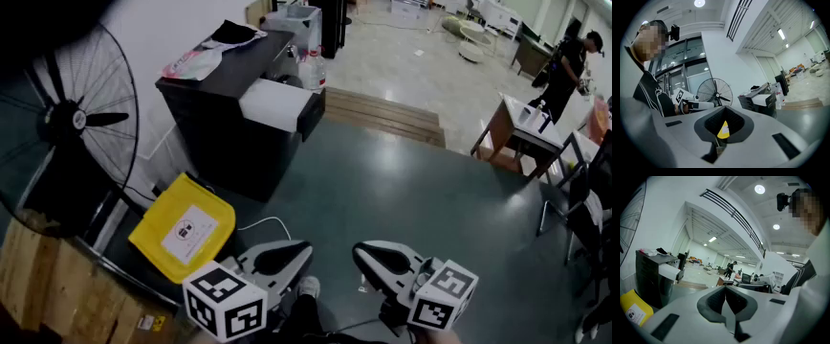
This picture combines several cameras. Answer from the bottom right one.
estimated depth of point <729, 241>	10.6 feet
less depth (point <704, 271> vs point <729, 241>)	point <729, 241>
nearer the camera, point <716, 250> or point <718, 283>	point <718, 283>
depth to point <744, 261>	16.5 feet
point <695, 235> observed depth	13.3 feet
